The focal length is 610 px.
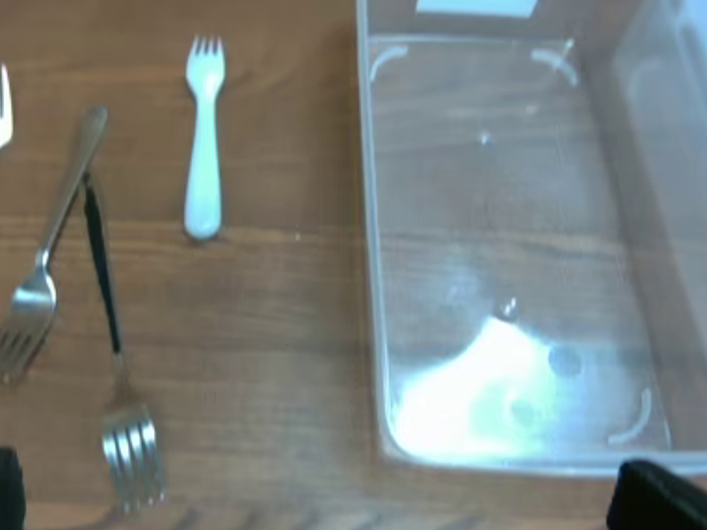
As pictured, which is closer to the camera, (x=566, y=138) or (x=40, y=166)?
(x=40, y=166)

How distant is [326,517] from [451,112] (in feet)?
0.878

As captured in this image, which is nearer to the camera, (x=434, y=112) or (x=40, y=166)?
(x=40, y=166)

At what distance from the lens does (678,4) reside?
1.134ft

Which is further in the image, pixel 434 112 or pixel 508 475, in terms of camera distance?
pixel 434 112

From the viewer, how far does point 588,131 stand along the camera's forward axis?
41.8cm

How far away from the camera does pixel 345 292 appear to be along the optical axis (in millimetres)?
352

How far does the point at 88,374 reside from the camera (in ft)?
1.043

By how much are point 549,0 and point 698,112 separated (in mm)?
140

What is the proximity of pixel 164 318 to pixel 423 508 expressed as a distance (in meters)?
0.171

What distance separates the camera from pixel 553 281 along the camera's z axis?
1.205 feet

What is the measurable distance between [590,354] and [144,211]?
0.903 feet

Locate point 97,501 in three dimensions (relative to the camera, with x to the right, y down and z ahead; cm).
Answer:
(-12.7, 11.8, 29.3)

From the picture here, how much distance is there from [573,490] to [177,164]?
29.5 cm

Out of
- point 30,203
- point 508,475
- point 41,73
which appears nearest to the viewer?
point 508,475

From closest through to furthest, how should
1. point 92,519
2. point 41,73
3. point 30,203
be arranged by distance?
point 92,519 → point 30,203 → point 41,73

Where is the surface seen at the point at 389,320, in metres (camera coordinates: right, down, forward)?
(0.020, 0.032, 0.347)

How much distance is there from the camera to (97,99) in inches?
15.43

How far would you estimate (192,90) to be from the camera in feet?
1.317

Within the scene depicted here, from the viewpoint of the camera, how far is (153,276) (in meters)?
0.345

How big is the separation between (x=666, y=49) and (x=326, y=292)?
247 mm

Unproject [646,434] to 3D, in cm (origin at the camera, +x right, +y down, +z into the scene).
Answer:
(15.8, 9.2, 33.4)

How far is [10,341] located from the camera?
0.320 m
